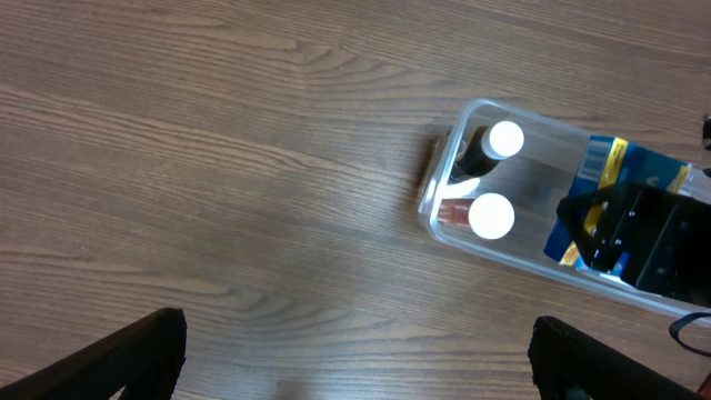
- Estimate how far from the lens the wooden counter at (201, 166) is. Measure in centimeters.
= 39.4
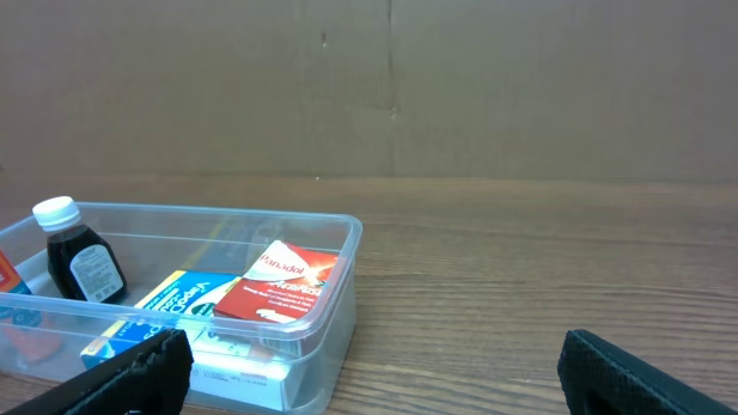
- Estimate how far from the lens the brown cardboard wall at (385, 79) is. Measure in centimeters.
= 58.5
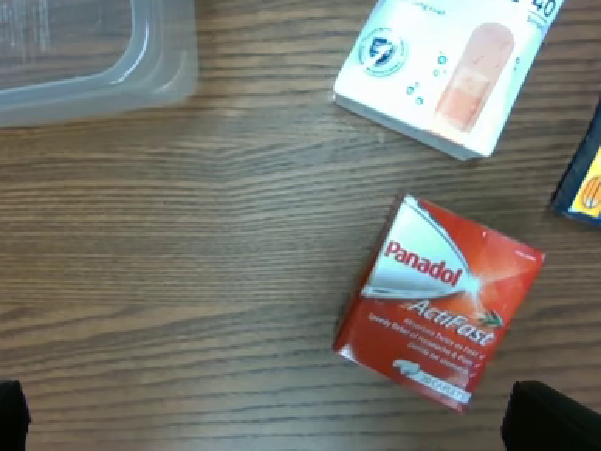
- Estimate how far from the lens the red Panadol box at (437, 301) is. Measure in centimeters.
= 24.6
